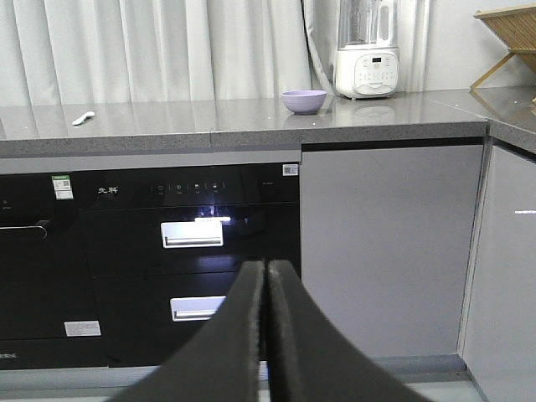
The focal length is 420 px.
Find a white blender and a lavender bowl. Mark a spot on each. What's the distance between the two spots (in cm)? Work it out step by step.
White blender: pixel (367, 49), depth ≈ 140.7 cm
Lavender bowl: pixel (302, 102), depth ≈ 119.1 cm
Offset across the image ≈ 31.9 cm
Depth offset = 140.7 - 119.1 = 21.6 cm
Straight-line distance = √(offset across the image² + depth offset²) = √(31.9² + 21.6²) = 38.5 cm
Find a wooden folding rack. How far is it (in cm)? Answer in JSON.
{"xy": [512, 24], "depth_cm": 135.1}
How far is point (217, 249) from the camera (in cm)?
116.8
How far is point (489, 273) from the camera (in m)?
1.083
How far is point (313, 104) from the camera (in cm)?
119.8
